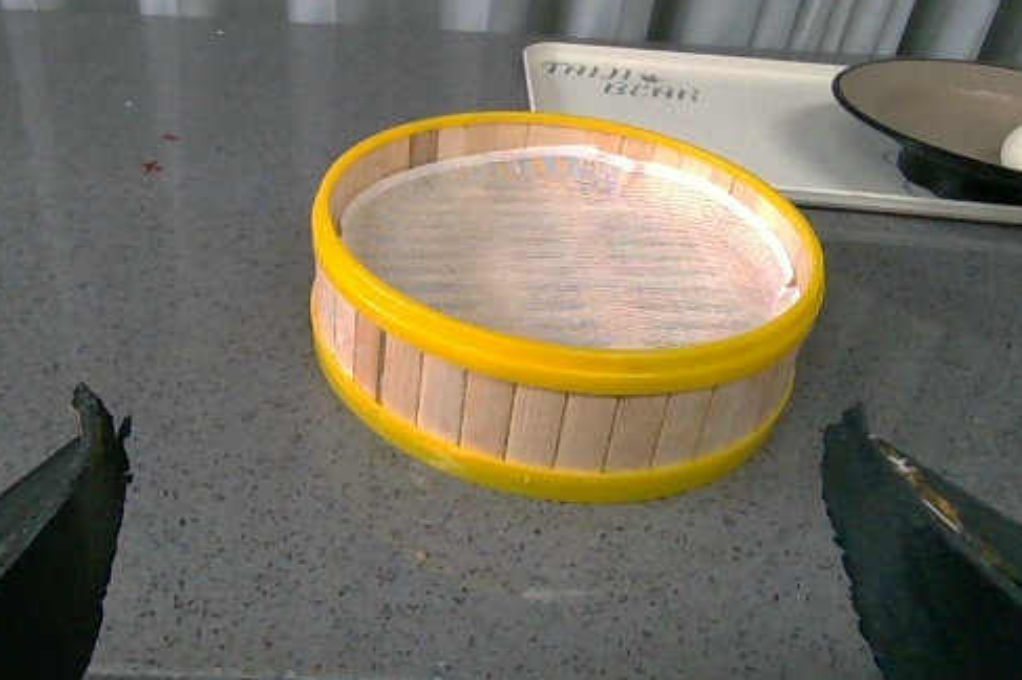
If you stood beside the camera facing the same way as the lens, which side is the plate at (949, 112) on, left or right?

right

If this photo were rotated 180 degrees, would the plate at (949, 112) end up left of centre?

yes

